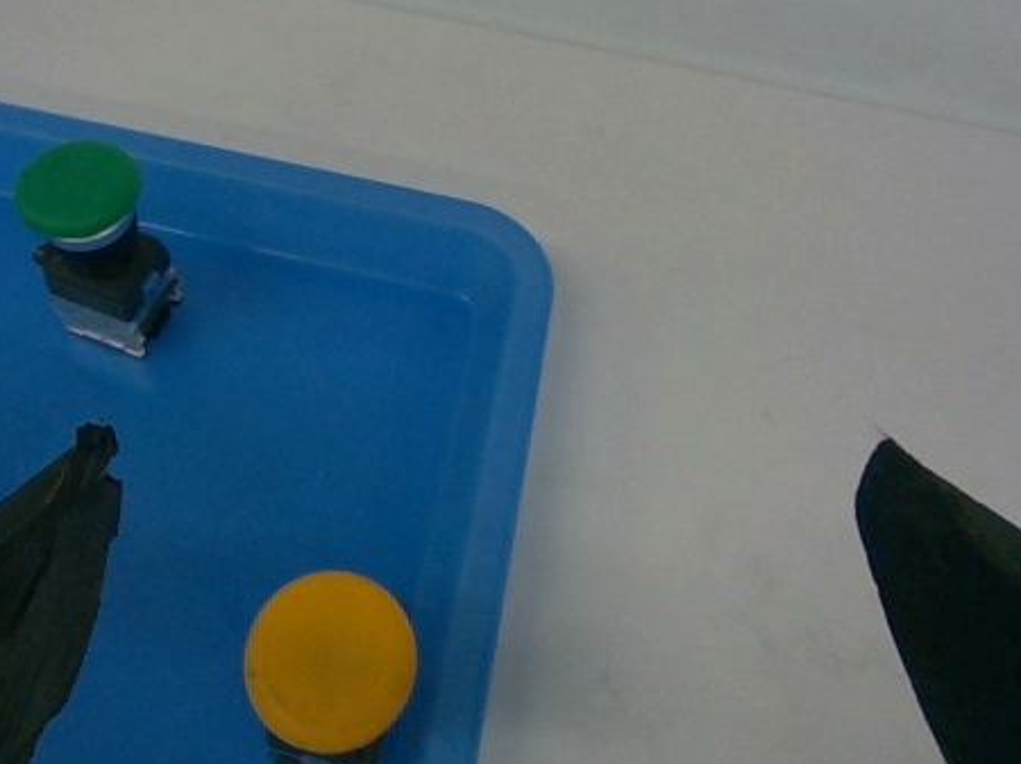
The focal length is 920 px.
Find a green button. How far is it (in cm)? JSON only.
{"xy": [80, 189], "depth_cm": 27.6}
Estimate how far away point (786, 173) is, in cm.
40.6
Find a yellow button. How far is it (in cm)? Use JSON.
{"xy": [327, 658], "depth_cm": 20.2}
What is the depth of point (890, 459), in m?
0.098
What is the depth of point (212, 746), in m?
0.256
